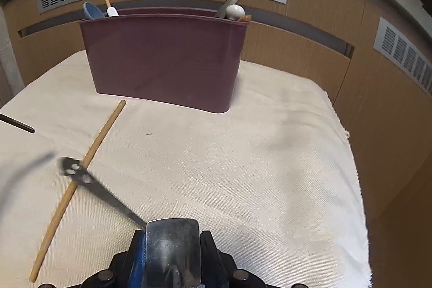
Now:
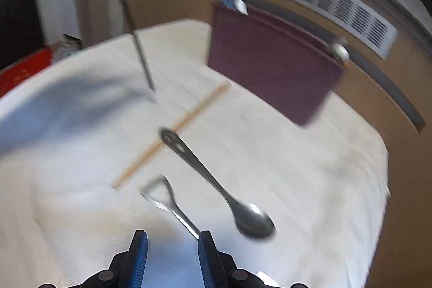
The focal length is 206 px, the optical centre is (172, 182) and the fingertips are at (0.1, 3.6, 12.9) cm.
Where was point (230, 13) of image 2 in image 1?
[96, 24]
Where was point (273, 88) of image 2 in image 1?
[175, 84]
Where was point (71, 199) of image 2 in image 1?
out of view
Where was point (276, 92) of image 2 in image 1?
[179, 87]
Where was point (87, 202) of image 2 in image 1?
out of view
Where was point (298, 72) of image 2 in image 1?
[193, 53]
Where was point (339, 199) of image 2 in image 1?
[298, 173]
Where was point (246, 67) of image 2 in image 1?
[138, 74]
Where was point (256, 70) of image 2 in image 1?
[147, 74]
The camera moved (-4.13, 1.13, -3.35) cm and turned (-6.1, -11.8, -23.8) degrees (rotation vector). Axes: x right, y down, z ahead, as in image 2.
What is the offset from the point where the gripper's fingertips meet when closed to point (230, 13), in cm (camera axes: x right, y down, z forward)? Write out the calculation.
In image 1: (96, 24)
Lens distortion: too large to triangulate
Estimated depth: about 17.4 cm
Right of the camera: about 6.9 cm
Down from the camera: about -20.0 cm
Offset = (right, down, depth) - fingertips = (6.9, -20.0, 17.4) - (0.1, 3.6, 12.9) = (6.8, -23.6, 4.5) cm
If I closed now, would that point be between the fingertips? no
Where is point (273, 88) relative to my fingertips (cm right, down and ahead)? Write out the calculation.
In image 1: (175, 84)
Lens distortion: too large to triangulate
Estimated depth: about 20.7 cm
Right of the camera: about 12.3 cm
Down from the camera: about -11.4 cm
Offset = (right, down, depth) - fingertips = (12.3, -11.4, 20.7) - (0.1, 3.6, 12.9) = (12.2, -15.0, 7.8) cm
If I closed now, would that point be between the fingertips? no
